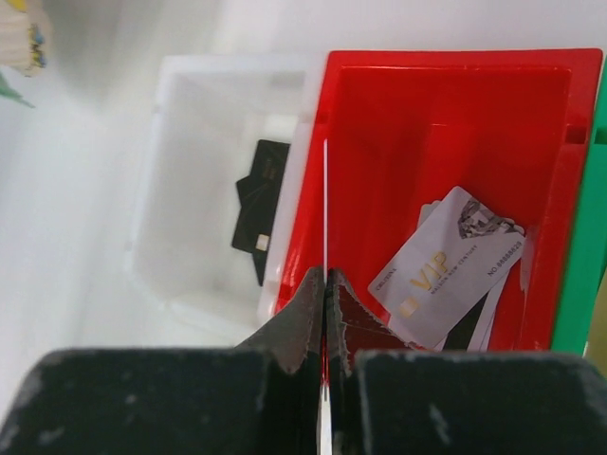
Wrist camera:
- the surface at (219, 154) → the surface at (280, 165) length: 4.9 cm
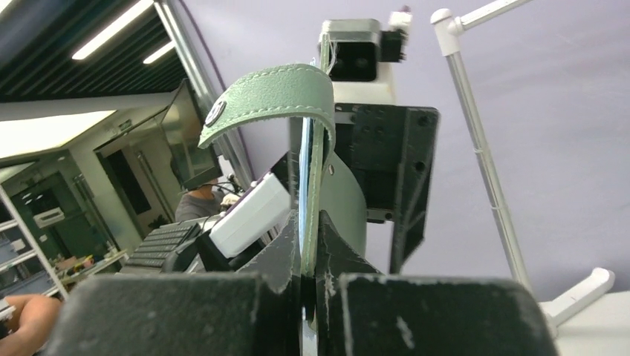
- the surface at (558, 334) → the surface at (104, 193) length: 584.8 cm
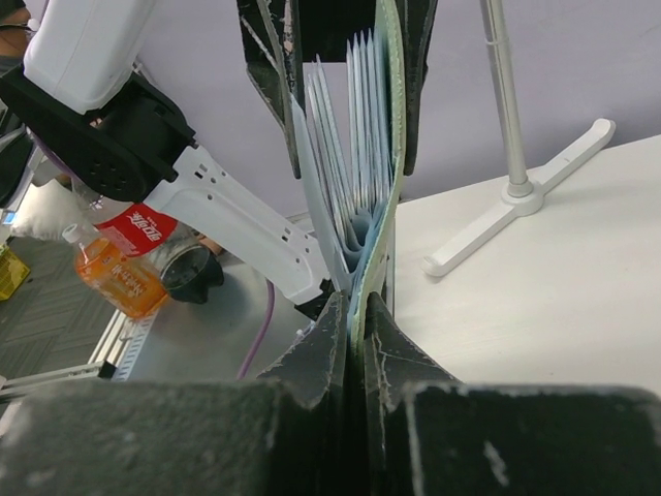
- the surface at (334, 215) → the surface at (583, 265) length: 50.8 cm
